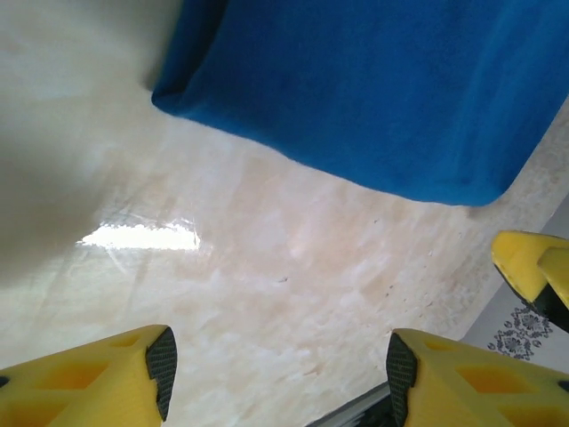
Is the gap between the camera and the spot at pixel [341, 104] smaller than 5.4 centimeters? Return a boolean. false
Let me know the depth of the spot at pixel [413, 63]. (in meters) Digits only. 0.133
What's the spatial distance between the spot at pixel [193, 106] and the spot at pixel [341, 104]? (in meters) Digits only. 0.056
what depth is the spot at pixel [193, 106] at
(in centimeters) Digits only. 9.4
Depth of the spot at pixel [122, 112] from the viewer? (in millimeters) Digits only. 89
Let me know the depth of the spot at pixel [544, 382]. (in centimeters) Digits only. 6.4
